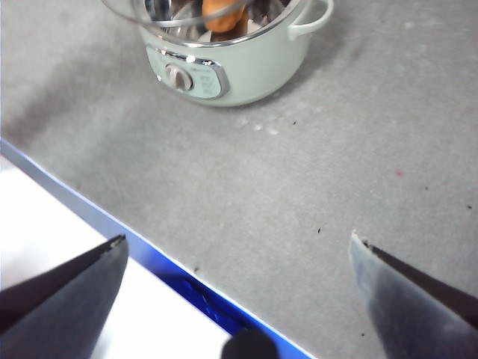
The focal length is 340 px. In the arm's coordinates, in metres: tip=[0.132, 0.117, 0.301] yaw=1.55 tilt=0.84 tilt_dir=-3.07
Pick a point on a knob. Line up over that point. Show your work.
Knob: at (180, 78)
Where the gripper would land: (267, 313)
Offset right in the image ≈ -0.105 m
Offset up in the image ≈ 0.276 m
Image right, in the arm's axes = (cos(yaw), sin(yaw)) = (cos(1.55), sin(1.55)) = (0.021, 1.000)
Image up, in the arm's axes = (-sin(yaw), cos(yaw)) = (-1.000, 0.021)
Move = offset right × image right + offset up × image up = -0.105 × (0.021, 1.000) + 0.276 × (-1.000, 0.021) = (-0.278, -0.099) m
New position = tip + move = (0.132, 0.117) + (-0.278, -0.099) = (-0.146, 0.018) m
Length of the move = √((-0.278)² + (-0.099)²) = 0.295 m
Lined up to begin with (within 0.02 m)? 0.295 ≥ 0.02, so no
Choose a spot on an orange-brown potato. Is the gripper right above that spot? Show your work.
Orange-brown potato: at (222, 24)
Where the gripper would land: (267, 313)
Offset right in the image ≈ -0.053 m
Offset up in the image ≈ 0.374 m
Image right, in the arm's axes = (cos(yaw), sin(yaw)) = (cos(1.55), sin(1.55)) = (0.021, 1.000)
Image up, in the arm's axes = (-sin(yaw), cos(yaw)) = (-1.000, 0.021)
Move = offset right × image right + offset up × image up = -0.053 × (0.021, 1.000) + 0.374 × (-1.000, 0.021) = (-0.375, -0.045) m
New position = tip + move = (0.132, 0.117) + (-0.375, -0.045) = (-0.243, 0.072) m
Length of the move = √((-0.375)² + (-0.045)²) = 0.378 m
Lined up (within 0.02 m)? 0.378 ≥ 0.02, so no
